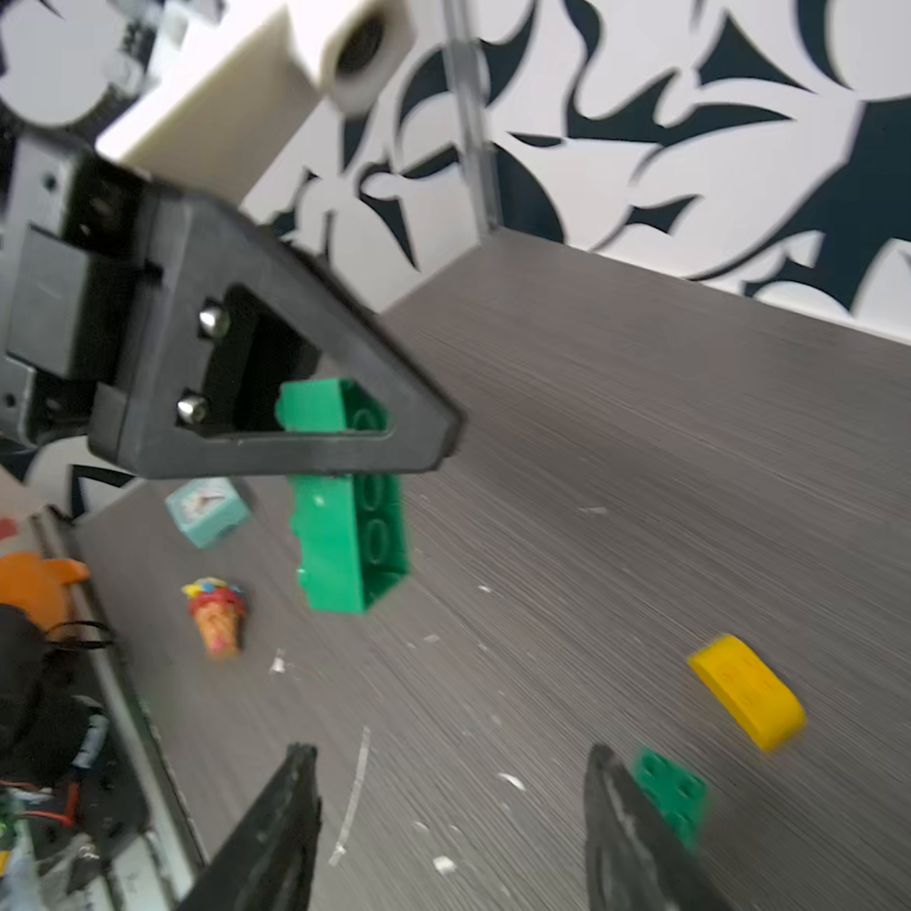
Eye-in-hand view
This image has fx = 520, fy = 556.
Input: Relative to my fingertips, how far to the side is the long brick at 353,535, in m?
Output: 0.030 m left.
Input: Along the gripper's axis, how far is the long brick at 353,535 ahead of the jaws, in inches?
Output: ~2.1 in.
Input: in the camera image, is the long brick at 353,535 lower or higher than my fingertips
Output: Higher.
